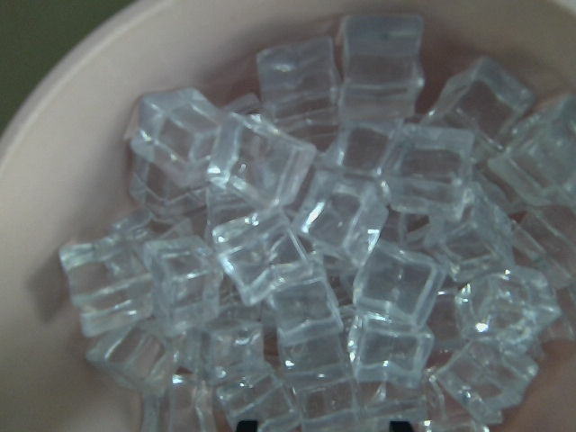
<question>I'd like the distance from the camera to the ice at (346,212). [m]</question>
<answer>0.127</answer>
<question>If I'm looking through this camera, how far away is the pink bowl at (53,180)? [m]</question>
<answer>0.108</answer>
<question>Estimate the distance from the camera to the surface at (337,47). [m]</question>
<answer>0.125</answer>
